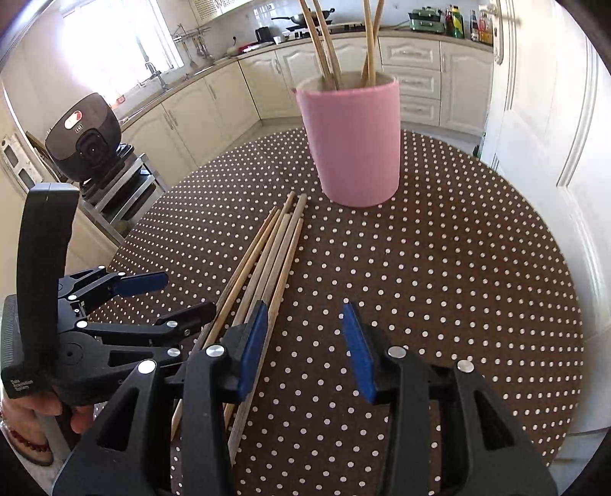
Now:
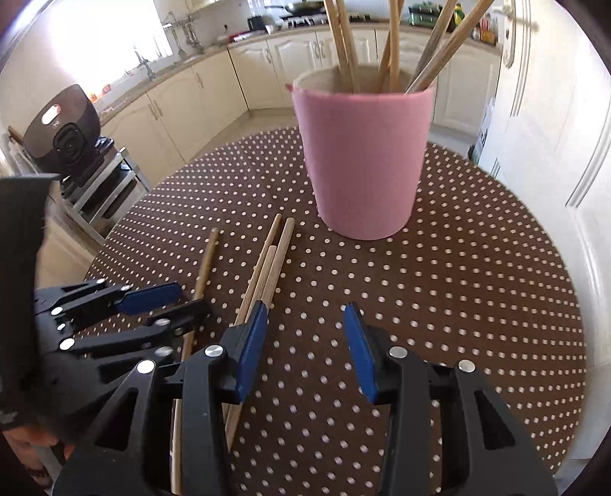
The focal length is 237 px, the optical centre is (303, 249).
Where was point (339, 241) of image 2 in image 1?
[338, 208]
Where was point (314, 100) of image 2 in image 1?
[313, 98]
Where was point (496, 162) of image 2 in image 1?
[495, 157]
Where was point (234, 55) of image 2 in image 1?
[244, 67]
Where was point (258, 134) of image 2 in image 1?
[271, 135]
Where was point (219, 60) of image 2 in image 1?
[230, 72]
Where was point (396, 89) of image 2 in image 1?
[372, 84]
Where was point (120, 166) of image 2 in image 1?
[140, 171]
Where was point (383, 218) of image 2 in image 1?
[371, 185]
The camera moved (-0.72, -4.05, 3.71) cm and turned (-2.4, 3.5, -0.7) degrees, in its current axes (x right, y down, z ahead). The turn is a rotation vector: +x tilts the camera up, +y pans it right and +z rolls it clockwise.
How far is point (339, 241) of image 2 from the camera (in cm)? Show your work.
Same point in image 1: (338, 208)
Lens distortion: small
Corrected for the turn = (338, 208) rotated by (2.4, -3.5, 0.7) degrees = (324, 198)
Shift in y = 198 - 241 = -43 px
Pixels from centre = 198 - 249 = -51 px
Depth = (focal length * move down - pixels from centre * move ahead) / shift = (237 * (-4.05) - (-51) * 3.71) / (-43) = (-959.85 - (-189.21)) / (-43) = -770.64 / (-43) = 17.9 cm
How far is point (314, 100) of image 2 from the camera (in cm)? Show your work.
Same point in image 1: (313, 98)
Lens distortion: too large to triangulate
Estimated depth ≈ 9.8 cm
